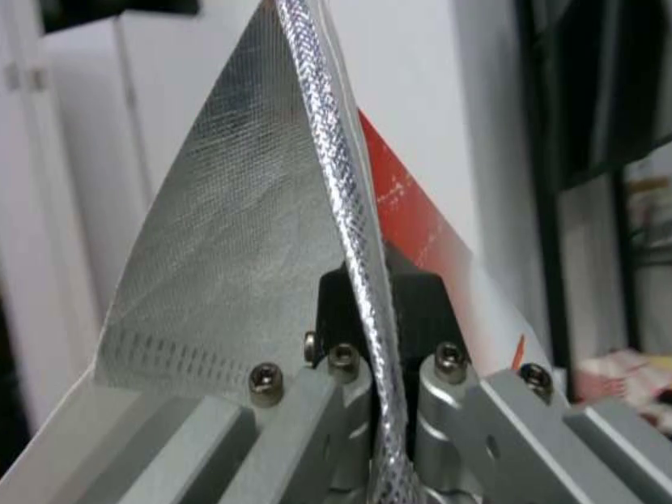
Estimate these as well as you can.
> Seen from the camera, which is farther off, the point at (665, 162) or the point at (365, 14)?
The point at (665, 162), I'd say.
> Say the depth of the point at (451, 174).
About 87.9 centimeters.
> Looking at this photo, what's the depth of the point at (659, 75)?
It's roughly 99.9 centimeters from the lens.
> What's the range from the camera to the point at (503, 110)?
Approximately 91.1 centimeters.
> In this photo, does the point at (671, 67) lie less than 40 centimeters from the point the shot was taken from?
nope
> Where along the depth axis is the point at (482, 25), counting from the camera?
87.8 centimeters, roughly.
